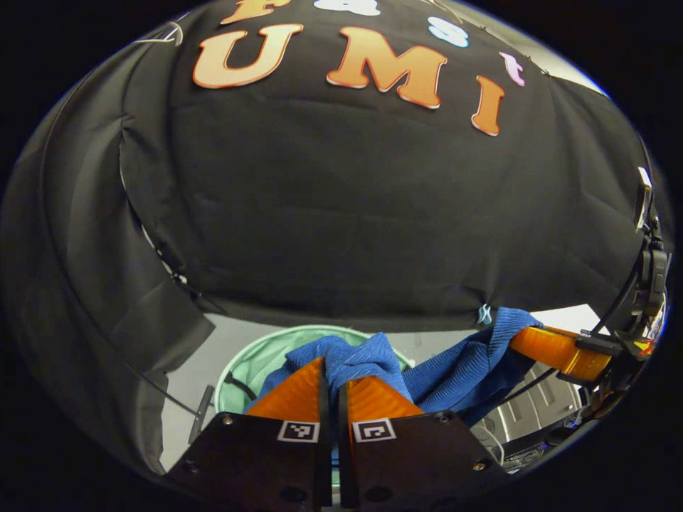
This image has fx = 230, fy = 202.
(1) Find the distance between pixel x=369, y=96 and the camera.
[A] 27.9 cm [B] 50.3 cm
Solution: [B] 50.3 cm
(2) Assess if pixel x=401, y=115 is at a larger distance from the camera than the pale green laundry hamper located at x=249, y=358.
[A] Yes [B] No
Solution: [A] Yes
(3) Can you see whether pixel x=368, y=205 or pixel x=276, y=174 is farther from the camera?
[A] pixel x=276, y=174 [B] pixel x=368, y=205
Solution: [B] pixel x=368, y=205
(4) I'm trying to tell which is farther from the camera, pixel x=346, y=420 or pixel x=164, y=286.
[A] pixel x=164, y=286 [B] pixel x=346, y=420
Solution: [A] pixel x=164, y=286
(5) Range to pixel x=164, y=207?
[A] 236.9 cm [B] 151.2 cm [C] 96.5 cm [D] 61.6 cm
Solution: [D] 61.6 cm
